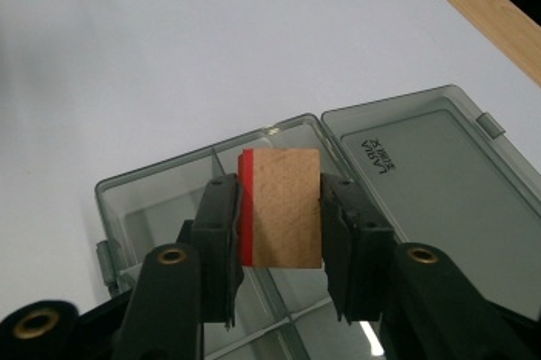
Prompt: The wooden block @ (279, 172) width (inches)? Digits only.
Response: 0.8

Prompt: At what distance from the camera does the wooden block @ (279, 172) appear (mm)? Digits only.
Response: 84

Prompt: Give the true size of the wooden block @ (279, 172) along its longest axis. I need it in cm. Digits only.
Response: 2.9

